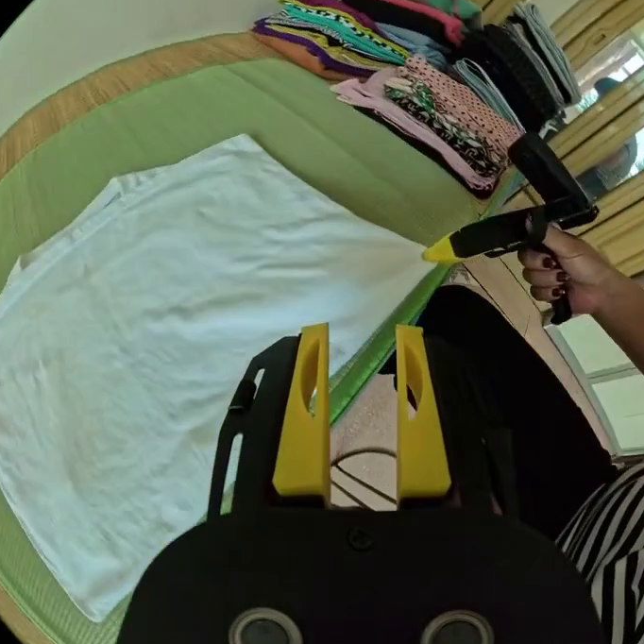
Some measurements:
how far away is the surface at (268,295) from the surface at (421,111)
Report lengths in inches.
22.7

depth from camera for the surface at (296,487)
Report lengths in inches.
2.4

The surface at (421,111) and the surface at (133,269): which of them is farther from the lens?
surface at (421,111)

